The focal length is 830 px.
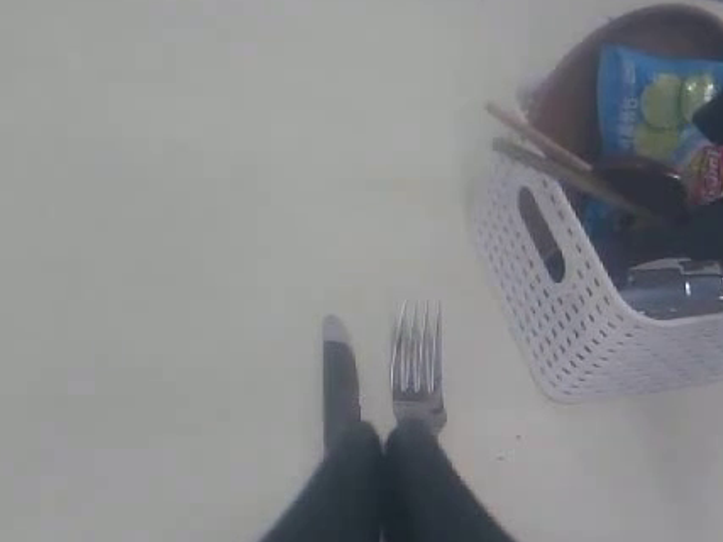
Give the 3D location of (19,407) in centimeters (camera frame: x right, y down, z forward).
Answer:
(-13.9, 5.6, 34.7)

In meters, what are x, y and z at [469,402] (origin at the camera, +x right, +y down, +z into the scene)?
(0.054, 0.065, 0.412)

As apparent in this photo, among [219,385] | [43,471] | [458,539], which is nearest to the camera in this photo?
[458,539]

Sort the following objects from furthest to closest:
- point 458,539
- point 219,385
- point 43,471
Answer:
point 219,385 → point 43,471 → point 458,539

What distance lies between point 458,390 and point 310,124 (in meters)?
0.184

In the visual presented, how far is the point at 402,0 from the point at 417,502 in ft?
1.808

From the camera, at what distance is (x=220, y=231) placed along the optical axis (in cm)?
42.9

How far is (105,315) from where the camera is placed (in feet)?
1.255

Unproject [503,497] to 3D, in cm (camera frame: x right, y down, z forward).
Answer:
(6.6, 10.6, 38.7)

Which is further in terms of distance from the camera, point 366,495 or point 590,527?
point 590,527

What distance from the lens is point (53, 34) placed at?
0.473 meters

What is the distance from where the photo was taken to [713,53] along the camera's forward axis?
425 millimetres

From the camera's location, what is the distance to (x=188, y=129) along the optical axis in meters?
0.463

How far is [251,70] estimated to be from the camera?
50.6cm

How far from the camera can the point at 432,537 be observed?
0.081 meters

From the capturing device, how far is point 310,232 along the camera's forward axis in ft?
1.463

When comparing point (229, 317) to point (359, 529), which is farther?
point (229, 317)

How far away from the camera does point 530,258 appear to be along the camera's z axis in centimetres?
40.1

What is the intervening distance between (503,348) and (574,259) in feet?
0.302

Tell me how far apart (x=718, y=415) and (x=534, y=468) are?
0.421 feet

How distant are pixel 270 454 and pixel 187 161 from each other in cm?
17.0

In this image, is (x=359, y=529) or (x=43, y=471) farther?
(x=43, y=471)

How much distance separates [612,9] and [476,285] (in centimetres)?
34.2
